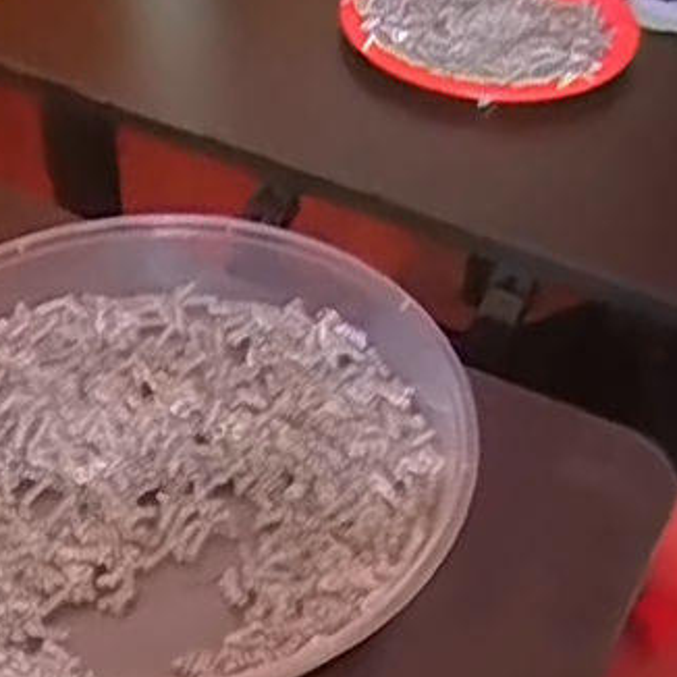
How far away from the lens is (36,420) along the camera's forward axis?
47.9 centimetres

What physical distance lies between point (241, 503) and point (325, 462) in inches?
1.39

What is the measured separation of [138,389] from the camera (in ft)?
1.625

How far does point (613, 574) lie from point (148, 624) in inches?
7.06

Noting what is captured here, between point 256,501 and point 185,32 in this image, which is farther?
point 185,32

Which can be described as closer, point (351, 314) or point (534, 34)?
point (351, 314)

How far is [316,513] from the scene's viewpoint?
456mm

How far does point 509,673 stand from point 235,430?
0.454 ft

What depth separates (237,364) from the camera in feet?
1.700

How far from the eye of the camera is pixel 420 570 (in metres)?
0.421

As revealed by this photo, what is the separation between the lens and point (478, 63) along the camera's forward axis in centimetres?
68.9

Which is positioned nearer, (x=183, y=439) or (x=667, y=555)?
(x=183, y=439)

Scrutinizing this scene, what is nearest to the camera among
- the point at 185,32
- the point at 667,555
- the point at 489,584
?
the point at 489,584

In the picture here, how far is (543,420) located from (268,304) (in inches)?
5.19

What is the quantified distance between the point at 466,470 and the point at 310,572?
0.218 feet

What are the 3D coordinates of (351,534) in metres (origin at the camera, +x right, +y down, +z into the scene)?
(0.005, 0.072, 0.449)

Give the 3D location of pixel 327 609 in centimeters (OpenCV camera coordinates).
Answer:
(-0.4, 9.2, 41.8)

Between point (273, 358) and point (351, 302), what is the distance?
0.136 feet

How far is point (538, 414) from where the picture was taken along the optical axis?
1.598ft

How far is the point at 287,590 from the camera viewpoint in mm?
430

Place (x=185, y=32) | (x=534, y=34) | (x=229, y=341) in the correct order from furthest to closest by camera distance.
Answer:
(x=185, y=32), (x=534, y=34), (x=229, y=341)

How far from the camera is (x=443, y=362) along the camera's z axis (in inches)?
19.05

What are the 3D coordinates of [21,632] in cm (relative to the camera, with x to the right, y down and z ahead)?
(-10.7, 10.0, 41.7)
